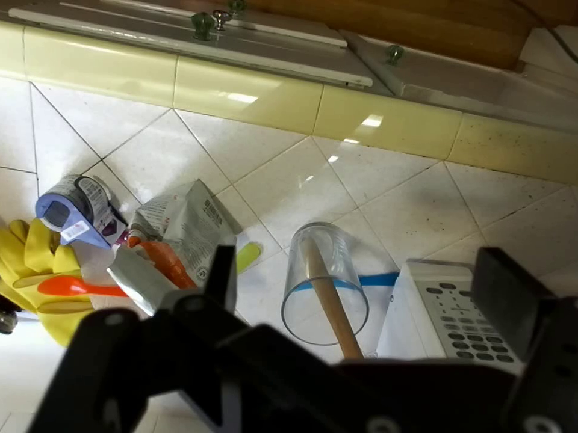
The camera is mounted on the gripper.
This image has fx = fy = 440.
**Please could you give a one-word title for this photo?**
Countertop

**how far away is point x=510, y=145 from the camera in this shot
A rough figure will do.**
50 cm.

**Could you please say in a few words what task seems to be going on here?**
Handling items on a tiled counter

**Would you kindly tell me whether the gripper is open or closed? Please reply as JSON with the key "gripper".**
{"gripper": "open"}

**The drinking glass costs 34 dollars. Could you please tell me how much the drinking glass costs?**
The drinking glass costs 34 dollars.

